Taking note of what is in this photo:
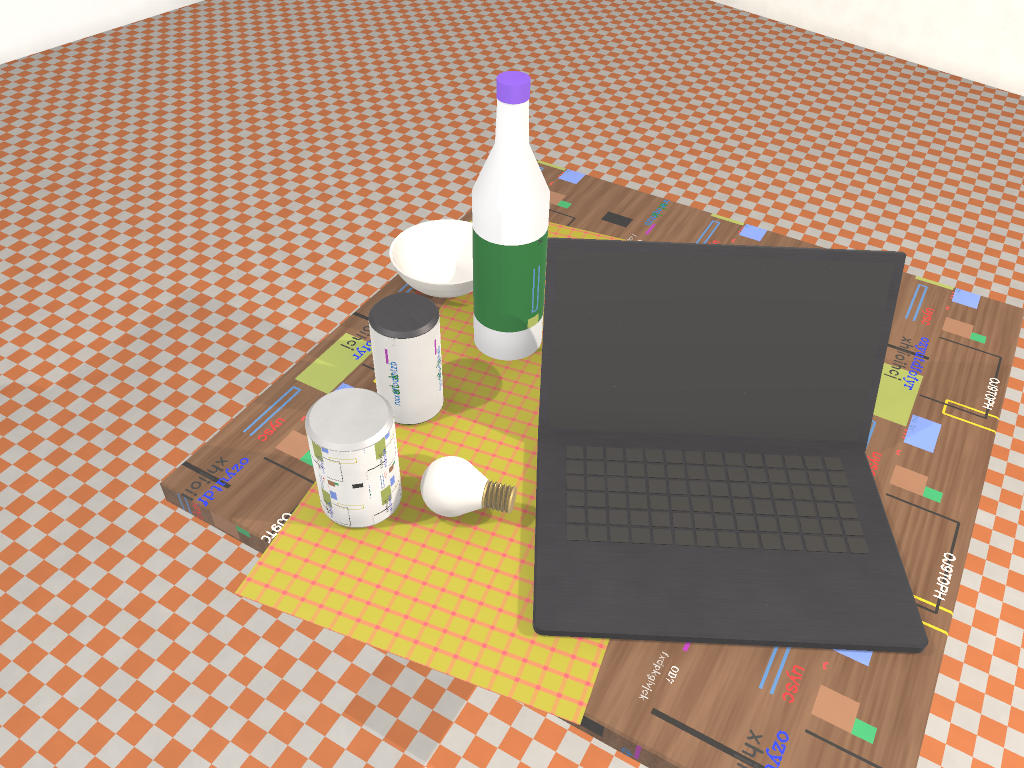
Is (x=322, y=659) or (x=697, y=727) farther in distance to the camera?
(x=322, y=659)

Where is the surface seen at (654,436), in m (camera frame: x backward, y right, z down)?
(-0.852, 0.139, 0.051)

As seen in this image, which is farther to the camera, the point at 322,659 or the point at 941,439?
the point at 322,659

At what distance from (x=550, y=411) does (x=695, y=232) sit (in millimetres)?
421

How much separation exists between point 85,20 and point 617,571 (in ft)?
10.123

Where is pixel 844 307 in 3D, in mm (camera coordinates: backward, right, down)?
(-797, 303, -70)

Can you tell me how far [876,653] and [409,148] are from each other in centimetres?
211.0

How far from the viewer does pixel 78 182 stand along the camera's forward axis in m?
2.356

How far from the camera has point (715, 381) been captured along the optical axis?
0.828 m

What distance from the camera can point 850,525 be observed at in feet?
2.571

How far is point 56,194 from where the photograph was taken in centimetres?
231.1

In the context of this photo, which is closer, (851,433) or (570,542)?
(570,542)

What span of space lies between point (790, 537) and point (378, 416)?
1.232 feet

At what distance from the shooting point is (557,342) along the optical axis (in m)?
0.818

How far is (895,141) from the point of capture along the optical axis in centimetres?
261.4

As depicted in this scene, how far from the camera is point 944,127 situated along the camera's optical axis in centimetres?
268.4

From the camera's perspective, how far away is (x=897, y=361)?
965mm
